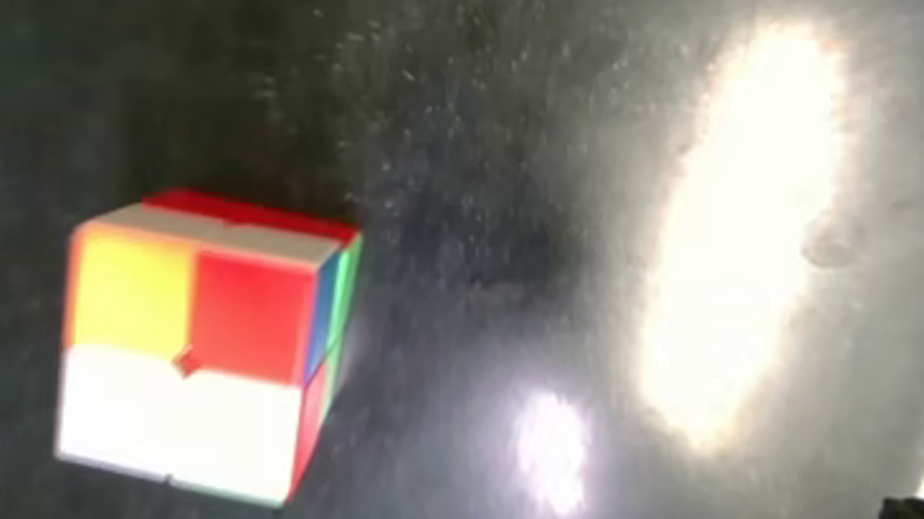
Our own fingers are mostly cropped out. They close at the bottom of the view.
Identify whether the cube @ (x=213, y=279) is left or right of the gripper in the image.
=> Left
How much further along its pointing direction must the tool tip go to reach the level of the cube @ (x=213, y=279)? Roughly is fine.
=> 7 cm
